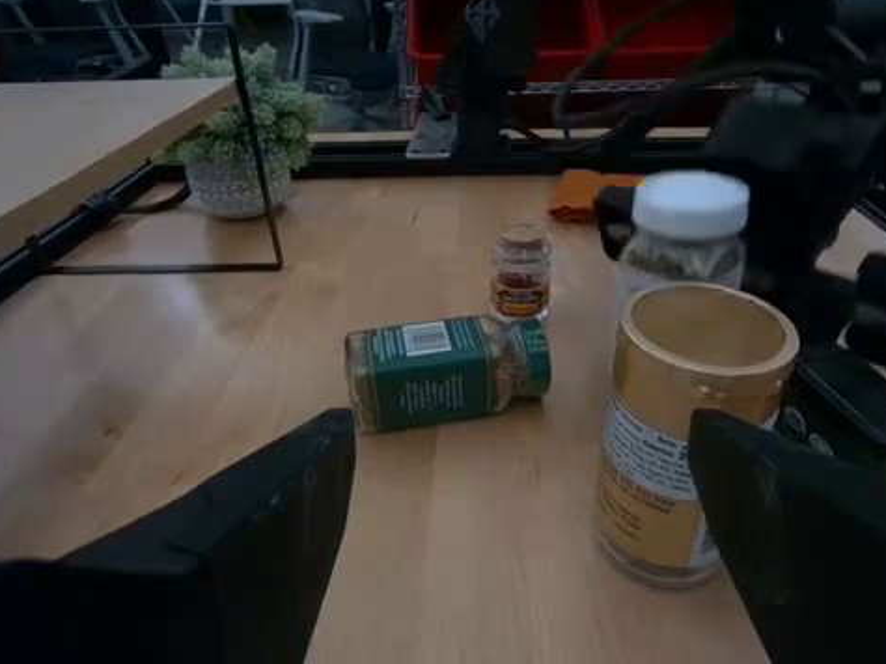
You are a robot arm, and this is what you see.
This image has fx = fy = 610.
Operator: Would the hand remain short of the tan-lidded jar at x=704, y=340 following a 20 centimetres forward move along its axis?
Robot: Nope.
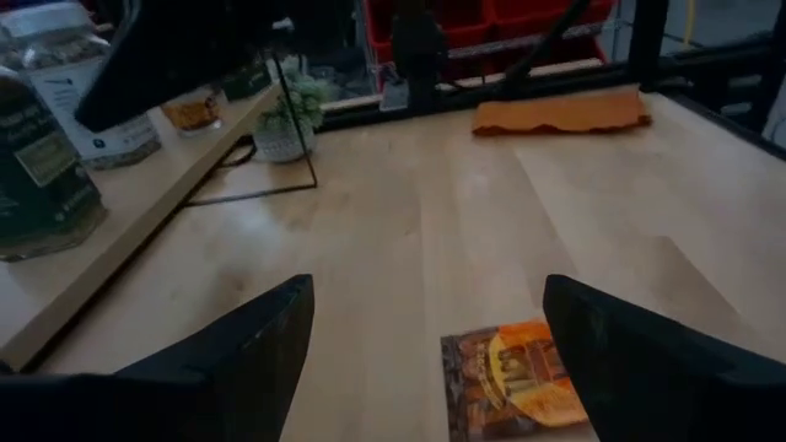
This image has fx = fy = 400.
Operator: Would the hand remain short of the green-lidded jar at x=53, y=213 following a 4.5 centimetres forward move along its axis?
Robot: Yep.
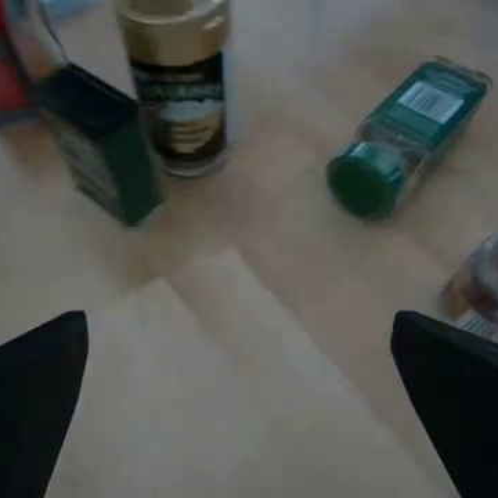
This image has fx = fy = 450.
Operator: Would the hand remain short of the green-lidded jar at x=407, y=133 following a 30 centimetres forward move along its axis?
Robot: Nope.
